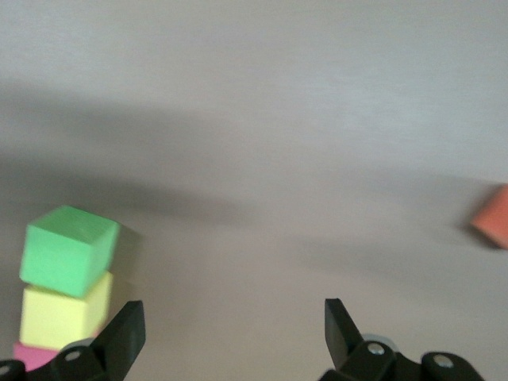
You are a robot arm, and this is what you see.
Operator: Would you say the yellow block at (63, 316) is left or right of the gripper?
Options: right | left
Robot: left
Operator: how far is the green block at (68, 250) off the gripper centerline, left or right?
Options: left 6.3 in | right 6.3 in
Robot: left 6.3 in
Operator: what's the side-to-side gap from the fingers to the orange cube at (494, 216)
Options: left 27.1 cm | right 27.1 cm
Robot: right 27.1 cm
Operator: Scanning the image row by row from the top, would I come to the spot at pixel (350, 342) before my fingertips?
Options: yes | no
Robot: no
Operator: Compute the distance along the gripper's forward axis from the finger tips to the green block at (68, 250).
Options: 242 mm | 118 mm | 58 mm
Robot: 118 mm
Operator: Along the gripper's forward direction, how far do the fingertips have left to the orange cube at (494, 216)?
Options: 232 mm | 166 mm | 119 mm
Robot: 166 mm
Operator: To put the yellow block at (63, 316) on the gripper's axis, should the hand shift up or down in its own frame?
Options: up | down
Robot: down
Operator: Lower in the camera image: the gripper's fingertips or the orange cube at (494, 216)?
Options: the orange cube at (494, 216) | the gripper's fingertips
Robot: the gripper's fingertips
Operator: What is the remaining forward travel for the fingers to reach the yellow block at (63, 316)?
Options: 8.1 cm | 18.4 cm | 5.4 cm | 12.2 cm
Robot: 12.2 cm
